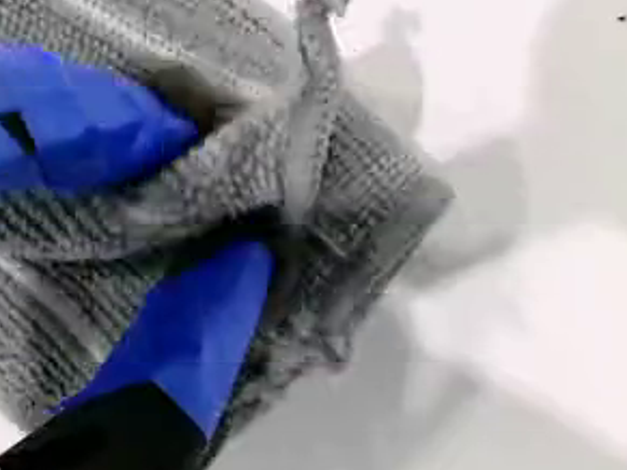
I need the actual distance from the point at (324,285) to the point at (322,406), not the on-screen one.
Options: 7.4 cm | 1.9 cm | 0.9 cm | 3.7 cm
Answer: 3.7 cm
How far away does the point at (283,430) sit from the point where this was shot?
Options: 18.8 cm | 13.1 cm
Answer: 18.8 cm
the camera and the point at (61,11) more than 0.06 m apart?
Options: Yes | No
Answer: Yes
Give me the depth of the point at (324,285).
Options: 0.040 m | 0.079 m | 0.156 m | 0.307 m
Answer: 0.156 m
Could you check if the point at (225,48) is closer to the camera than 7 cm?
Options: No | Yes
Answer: No
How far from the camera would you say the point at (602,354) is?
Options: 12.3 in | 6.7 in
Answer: 6.7 in
